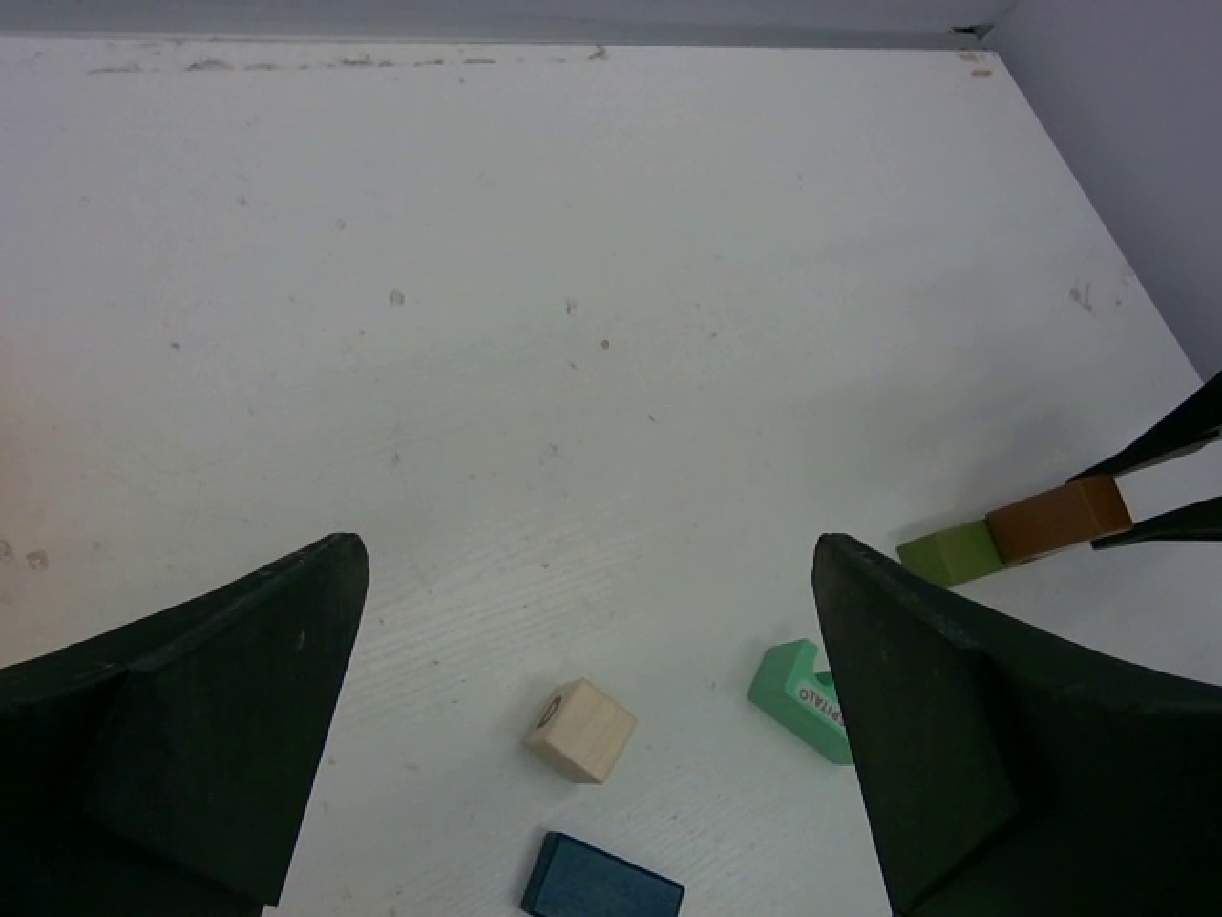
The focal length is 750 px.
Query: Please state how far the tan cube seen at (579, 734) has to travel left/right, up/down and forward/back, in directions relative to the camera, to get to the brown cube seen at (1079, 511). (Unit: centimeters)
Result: 24.8 cm right / 8.2 cm up / 8.2 cm forward
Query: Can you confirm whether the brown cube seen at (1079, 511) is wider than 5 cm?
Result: No
